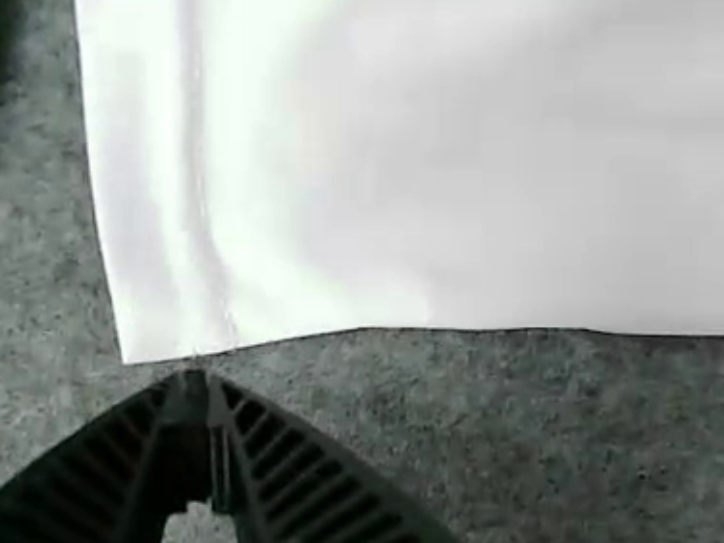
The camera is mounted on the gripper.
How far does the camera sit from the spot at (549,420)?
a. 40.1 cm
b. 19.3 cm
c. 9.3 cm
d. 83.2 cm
b. 19.3 cm
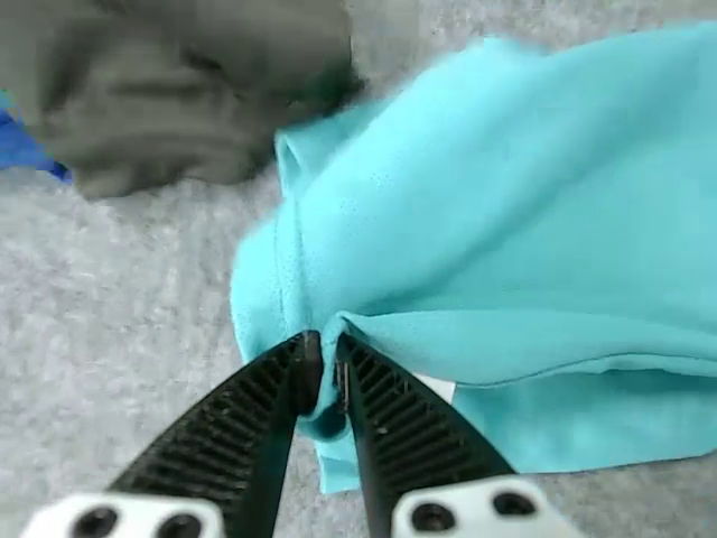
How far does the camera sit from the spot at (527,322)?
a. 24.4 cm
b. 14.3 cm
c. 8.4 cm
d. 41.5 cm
b. 14.3 cm
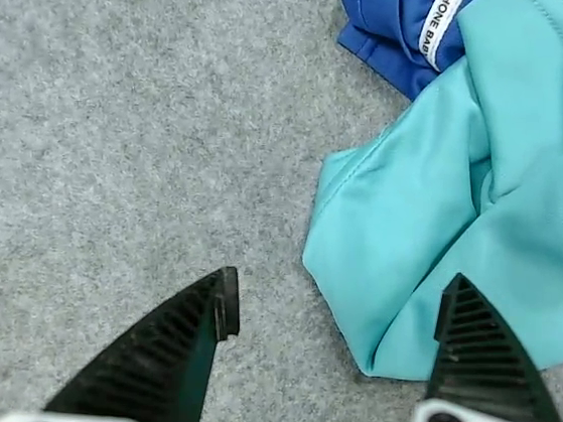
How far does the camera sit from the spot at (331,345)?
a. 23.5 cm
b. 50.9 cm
a. 23.5 cm
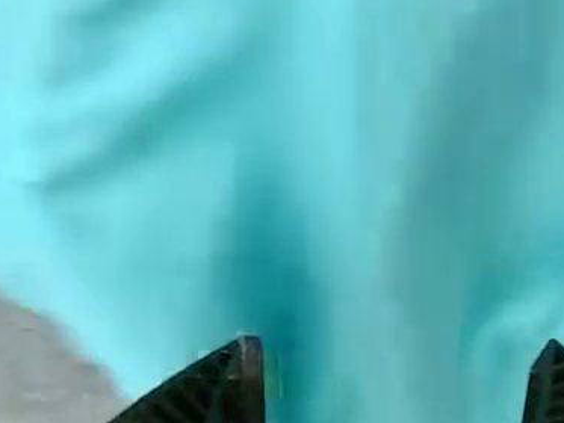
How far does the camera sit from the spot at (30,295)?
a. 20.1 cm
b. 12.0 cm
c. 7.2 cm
a. 20.1 cm
